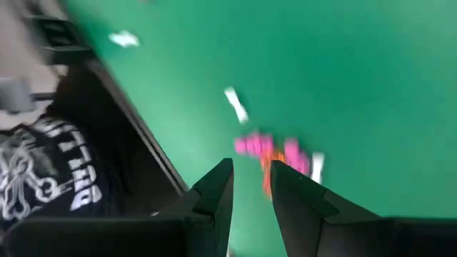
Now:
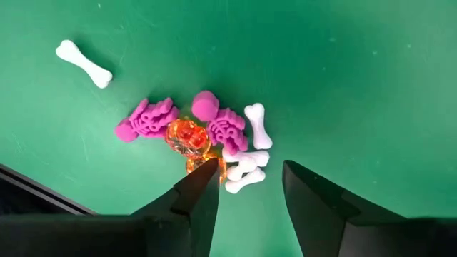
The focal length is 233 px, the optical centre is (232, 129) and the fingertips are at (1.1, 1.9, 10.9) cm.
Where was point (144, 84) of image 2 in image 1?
[261, 124]
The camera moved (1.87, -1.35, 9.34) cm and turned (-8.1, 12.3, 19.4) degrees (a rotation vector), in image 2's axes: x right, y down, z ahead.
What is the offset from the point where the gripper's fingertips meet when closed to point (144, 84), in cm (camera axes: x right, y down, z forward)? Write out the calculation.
In image 1: (261, 124)
Lens distortion: small
With the camera's turn undone = (261, 124) rotated by (8.1, -12.3, -19.4) degrees = (203, 90)
Shift in x = 203 − 144 = 59 px
Pixels from centre = 203 − 232 = -29 px
Depth = (focal length × move right − pixels from centre × move ahead) / shift = (233 × 1.87 − (-29) × 9.34) / 59 = (435.71 − (-270.86)) / 59 = 706.57 / 59 = 12.0 cm
Right of the camera = (x − centre x) × depth / focal length = (144 − 232) × 12.0 / 233 = -4.5 cm
Down from the camera = (y − centre y) × depth / focal length = (84 − 129) × 12.0 / 233 = -2.3 cm
From the fingertips = (right, down, depth) − fingertips = (-4.5, -2.3, 12.0) − (1.1, 1.9, 10.9) = (-5.6, -4.2, 1.1) cm
Is that point where the fingertips would close? no
